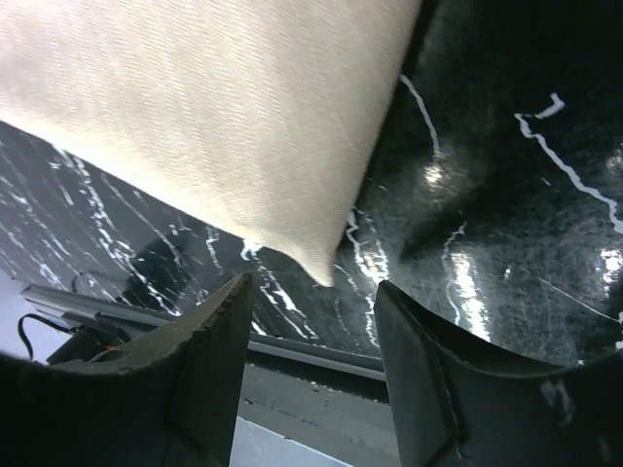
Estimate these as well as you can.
Question: Along the viewing direction, how far away is the surface at (164,101) (centimetres)?
Answer: about 13.5 cm

Question: What's the z-distance of the surface at (575,157) from the camera (centimetres)?
Answer: about 9.4 cm

Question: Now find how far the surface at (257,169) is from the surface at (361,196). In centimetres, please.
Answer: about 3.8 cm

Question: Depth of the surface at (537,315) from the viewer (centimetres)?
Answer: about 13.2 cm

Question: Does the gap between the lens and the surface at (361,196) exceed 30 cm? Answer yes or no.
Answer: no

